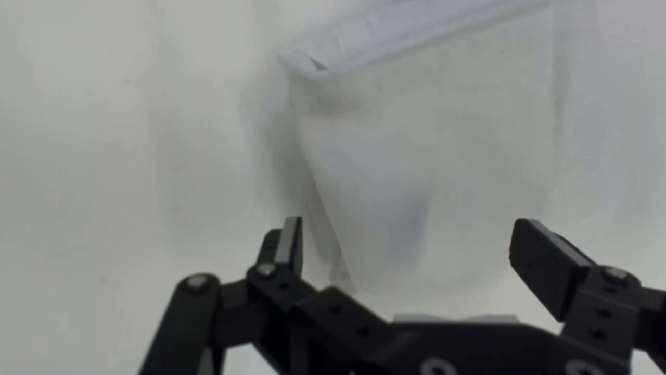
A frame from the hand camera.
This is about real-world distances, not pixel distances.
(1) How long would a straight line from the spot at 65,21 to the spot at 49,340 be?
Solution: Around 26.1 cm, point to point.
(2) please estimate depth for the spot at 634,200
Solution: 25.4 cm from the camera.
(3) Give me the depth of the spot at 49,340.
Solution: Maybe 32.3 cm.
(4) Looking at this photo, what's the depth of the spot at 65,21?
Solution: I'd estimate 22.5 cm.
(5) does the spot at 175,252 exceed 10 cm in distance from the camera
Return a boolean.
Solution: true
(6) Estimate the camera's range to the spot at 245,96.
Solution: I'd estimate 23.8 cm.
